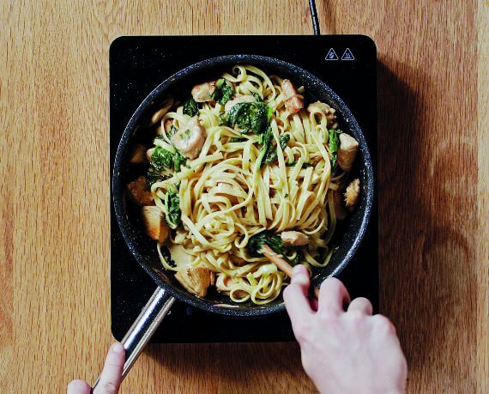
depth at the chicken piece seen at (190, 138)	98 cm
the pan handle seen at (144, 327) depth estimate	95 cm
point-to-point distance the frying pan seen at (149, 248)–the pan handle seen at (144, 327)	10 cm
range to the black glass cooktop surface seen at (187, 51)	103 cm
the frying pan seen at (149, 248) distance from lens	100 cm
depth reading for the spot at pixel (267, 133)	100 cm
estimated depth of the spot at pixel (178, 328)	102 cm
